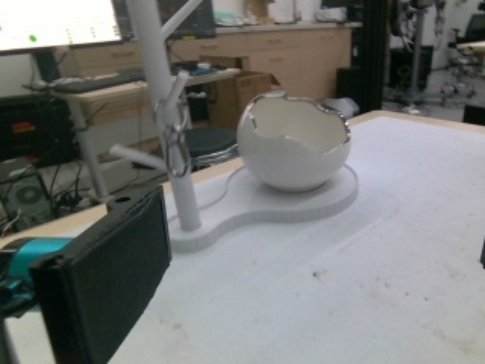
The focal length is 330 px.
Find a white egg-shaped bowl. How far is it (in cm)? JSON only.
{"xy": [288, 125], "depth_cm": 43.1}
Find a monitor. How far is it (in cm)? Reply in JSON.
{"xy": [17, 26], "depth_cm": 124.9}
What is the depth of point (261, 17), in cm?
262.9
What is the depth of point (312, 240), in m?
0.327
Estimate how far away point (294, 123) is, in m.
0.433
